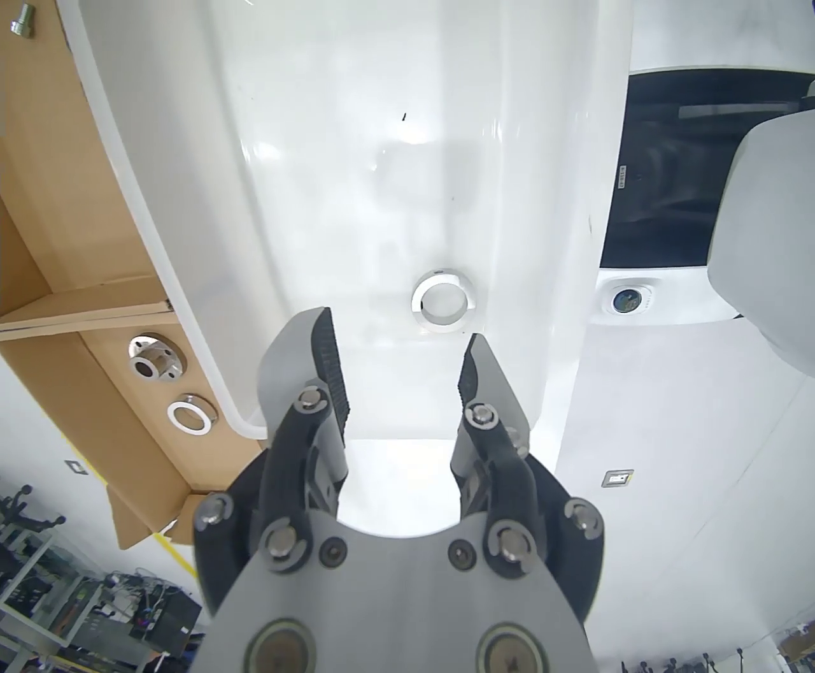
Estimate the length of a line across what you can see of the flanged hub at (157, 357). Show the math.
Physical size ≈ 4.1 cm
Edges: (155, 380), (159, 338)
Size in the image = √((159 − 155)² + (380 − 338)²) = 42 px
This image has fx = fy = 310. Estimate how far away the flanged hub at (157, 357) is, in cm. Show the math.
Depth = focal length × physical size / size in the image = 310 × 4.1 / 42 = 30.3 cm
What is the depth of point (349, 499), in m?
0.401
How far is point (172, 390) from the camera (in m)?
0.328
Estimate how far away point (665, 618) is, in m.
2.271
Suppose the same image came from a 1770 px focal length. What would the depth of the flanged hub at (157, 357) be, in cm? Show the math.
Depth = focal length × physical size / size in the image = 1770 × 4.1 / 42 = 172.8 cm
